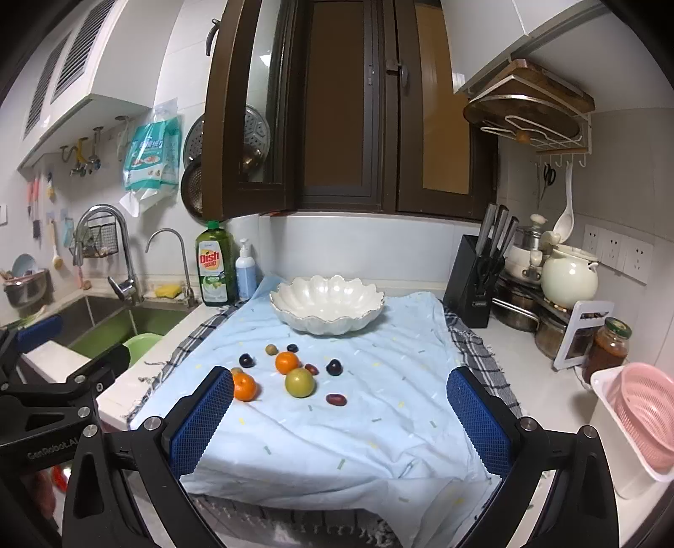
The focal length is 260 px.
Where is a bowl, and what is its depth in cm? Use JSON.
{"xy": [319, 305], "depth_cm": 73.0}
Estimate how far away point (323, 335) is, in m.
0.585
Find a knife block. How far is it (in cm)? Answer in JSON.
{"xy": [469, 294], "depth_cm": 60.8}
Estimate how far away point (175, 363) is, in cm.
44.0
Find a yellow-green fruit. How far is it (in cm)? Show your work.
Position in the image: (300, 383)
Opposite edges: (284, 382), (315, 382)
Apparent size = 315 - 284 = 31 px
Physical size ≈ 4.9 cm
Depth = focal length · physical size / apparent size = 260 · 4.9 / 31 = 41.1 cm
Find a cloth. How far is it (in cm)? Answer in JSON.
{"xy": [396, 448], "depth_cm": 29.3}
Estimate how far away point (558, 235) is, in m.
0.415
